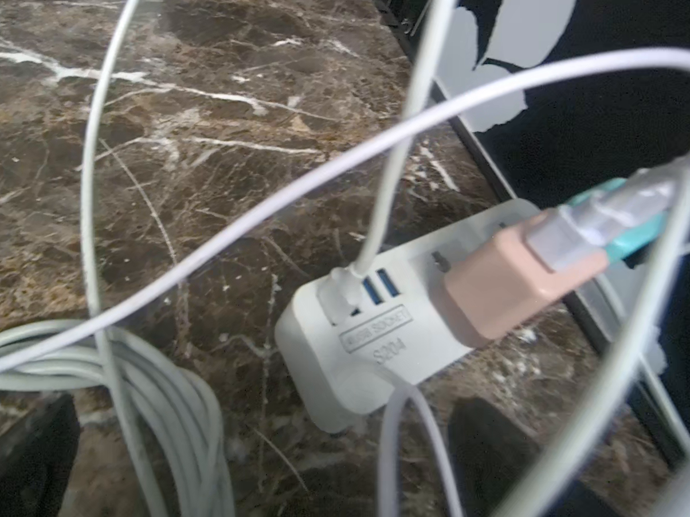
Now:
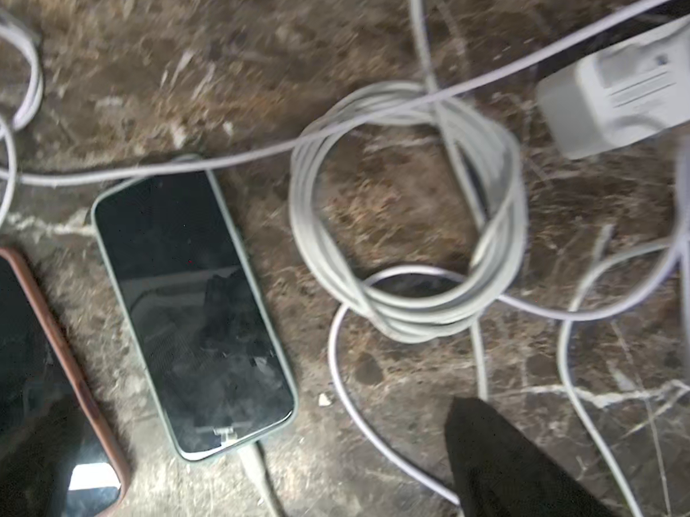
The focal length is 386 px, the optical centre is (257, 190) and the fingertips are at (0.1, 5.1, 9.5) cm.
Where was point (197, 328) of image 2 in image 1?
out of view
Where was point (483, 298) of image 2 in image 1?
out of view
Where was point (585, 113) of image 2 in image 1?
[315, 361]
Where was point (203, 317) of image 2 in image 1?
out of view
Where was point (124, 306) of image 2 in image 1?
out of view
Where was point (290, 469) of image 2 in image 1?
out of view
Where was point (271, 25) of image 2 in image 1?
out of view
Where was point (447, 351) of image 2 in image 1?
out of view
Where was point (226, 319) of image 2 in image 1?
out of view
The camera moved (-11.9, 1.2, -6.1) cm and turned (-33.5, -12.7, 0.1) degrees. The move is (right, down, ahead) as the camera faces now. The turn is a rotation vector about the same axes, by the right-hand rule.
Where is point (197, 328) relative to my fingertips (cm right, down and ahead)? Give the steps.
Same point in image 1: out of view, so can't triangulate
Depth ≈ 21.4 cm
Right of the camera ≈ -3.3 cm
Down from the camera ≈ 7.1 cm
Offset = (right, down, depth) - fingertips = (-3.3, 7.1, 21.4) - (0.1, 5.1, 9.5) = (-3.4, 2.0, 11.9) cm
Between the fingers? no
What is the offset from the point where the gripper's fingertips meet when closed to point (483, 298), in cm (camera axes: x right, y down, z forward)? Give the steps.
Same point in image 1: out of view, so can't triangulate
Depth ≈ 19.9 cm
Right of the camera ≈ 11.6 cm
Down from the camera ≈ 5.2 cm
Offset = (right, down, depth) - fingertips = (11.6, 5.2, 19.9) - (0.1, 5.1, 9.5) = (11.5, 0.1, 10.4) cm
Between the fingers? no
